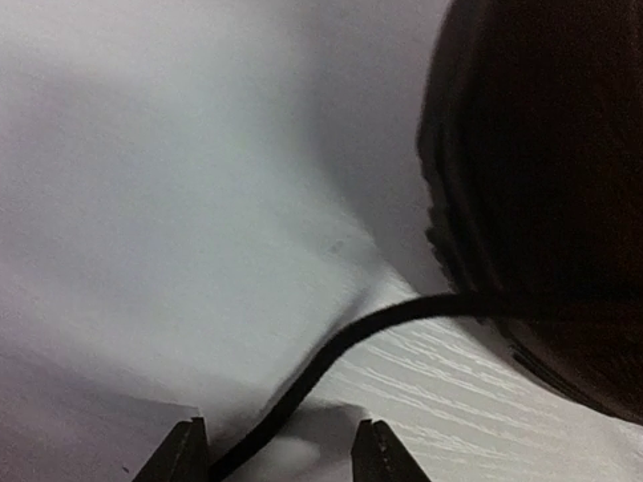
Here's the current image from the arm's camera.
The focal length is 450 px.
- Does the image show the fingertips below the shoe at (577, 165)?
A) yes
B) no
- A) yes
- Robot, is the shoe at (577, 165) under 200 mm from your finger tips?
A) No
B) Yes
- B) Yes
